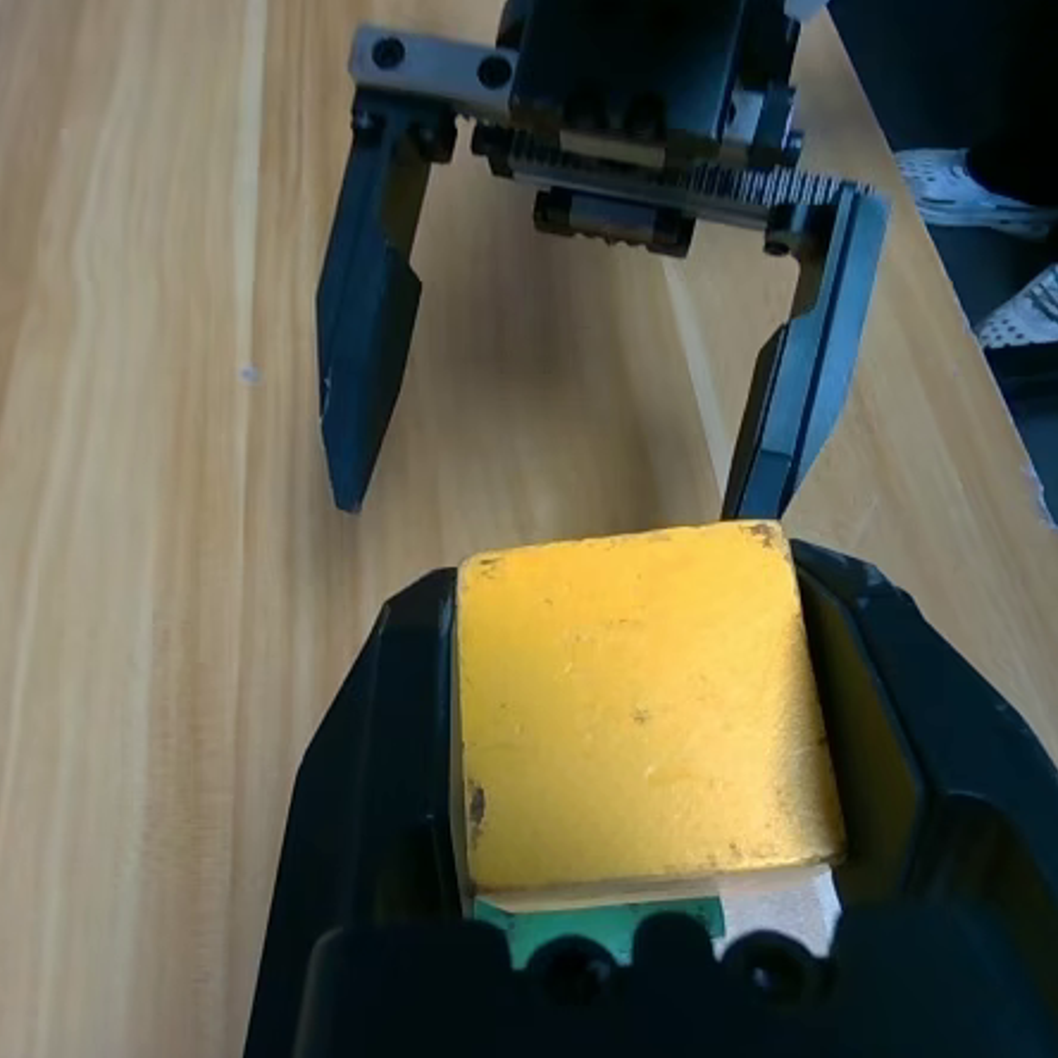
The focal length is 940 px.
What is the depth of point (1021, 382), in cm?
103.9
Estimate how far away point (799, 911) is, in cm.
20.6
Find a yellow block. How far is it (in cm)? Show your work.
Pixel: (646, 704)
Opposite edges: (616, 537), (657, 880)
Apparent size = sqrt((657 - 616)**2 + (880 - 537)**2) = 345 px
Real size ~ 4.1 cm
Depth = focal length * real size / apparent size = 940 * 4.1 / 345 = 11.2 cm
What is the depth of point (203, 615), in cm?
26.1
